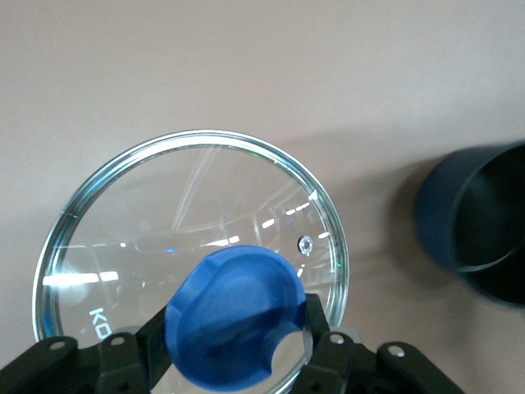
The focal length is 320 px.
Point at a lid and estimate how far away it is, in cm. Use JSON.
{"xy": [203, 192], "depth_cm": 34.1}
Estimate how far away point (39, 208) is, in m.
0.37
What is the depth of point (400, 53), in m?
0.36
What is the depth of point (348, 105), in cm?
36.8
